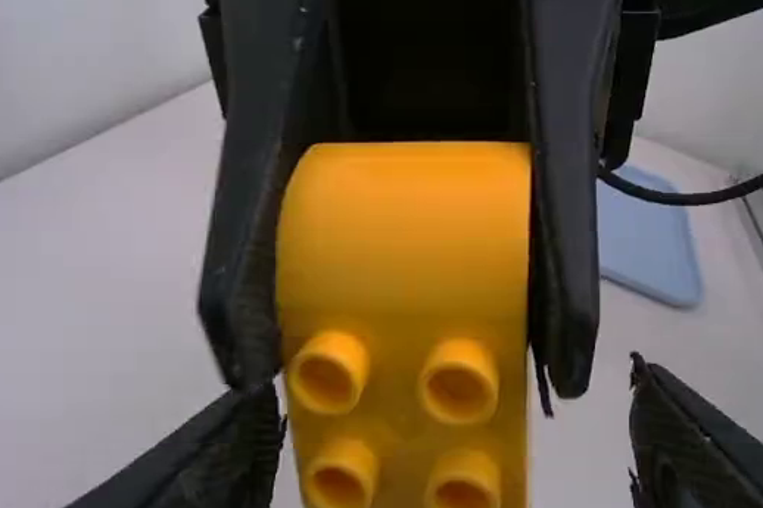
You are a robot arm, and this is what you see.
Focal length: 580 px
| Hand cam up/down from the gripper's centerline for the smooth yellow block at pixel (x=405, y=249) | Up. |
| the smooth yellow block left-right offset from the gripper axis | 6 millimetres to the left. |
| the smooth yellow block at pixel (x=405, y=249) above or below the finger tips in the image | Above. |
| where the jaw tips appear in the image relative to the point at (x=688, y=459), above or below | Above. |
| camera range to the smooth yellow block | 66 millimetres. |
